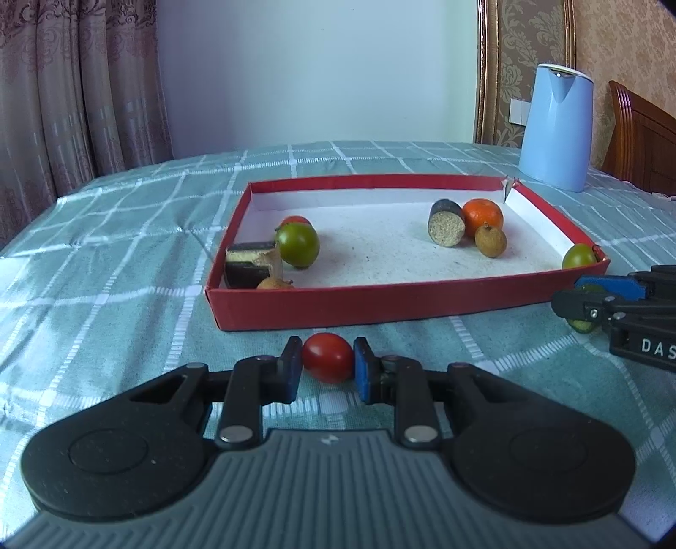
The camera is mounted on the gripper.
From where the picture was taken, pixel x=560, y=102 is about 38.5cm away.
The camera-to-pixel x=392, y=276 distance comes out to 23.4cm.
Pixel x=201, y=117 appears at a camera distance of 110.6cm.
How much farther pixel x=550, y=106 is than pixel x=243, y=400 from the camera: 33.0cm.
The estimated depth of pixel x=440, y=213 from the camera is 25.6cm.
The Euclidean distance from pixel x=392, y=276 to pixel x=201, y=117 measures 121.0cm.
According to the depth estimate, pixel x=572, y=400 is 12.5cm from the camera.
